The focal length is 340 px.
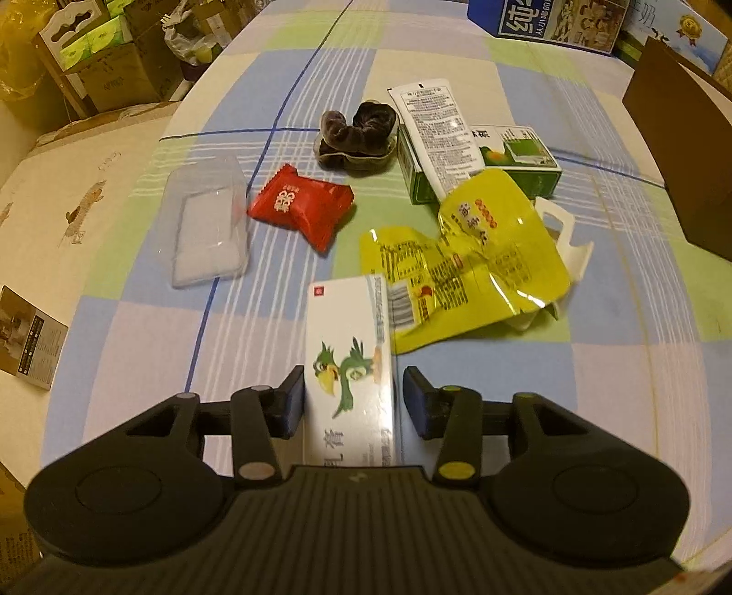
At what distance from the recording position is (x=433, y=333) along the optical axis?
0.175m

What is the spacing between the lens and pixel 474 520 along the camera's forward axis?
0.046 m

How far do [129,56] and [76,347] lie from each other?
3.246ft

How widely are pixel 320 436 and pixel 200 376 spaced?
0.087m

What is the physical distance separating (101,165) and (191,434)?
98.3 centimetres

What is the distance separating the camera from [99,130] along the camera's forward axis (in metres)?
0.782

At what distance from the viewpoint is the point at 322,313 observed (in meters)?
0.152

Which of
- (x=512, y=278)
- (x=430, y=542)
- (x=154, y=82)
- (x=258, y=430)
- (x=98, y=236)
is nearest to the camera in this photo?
(x=430, y=542)

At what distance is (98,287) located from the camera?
20.4cm

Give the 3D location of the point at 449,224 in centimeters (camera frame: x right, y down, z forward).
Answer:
(4.9, -3.6, 17.9)

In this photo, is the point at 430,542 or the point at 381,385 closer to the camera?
the point at 430,542

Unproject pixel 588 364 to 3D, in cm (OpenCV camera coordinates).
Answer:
(13.9, 4.4, 16.9)

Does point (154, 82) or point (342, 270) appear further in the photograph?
point (154, 82)

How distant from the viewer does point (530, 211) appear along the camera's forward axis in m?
0.154

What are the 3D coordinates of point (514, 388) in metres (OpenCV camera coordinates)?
(0.085, 0.053, 0.166)

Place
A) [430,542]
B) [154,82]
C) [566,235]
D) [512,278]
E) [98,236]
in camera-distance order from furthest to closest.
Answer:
1. [154,82]
2. [98,236]
3. [566,235]
4. [512,278]
5. [430,542]

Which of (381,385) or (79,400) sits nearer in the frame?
(381,385)

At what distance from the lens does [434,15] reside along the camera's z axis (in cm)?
40.2

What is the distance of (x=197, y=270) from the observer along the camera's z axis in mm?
207

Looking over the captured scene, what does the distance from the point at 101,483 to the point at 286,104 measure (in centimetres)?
32.5

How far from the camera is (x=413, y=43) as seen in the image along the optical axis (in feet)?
1.134

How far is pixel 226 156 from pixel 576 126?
0.344 metres

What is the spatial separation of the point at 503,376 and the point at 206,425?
14.8 centimetres
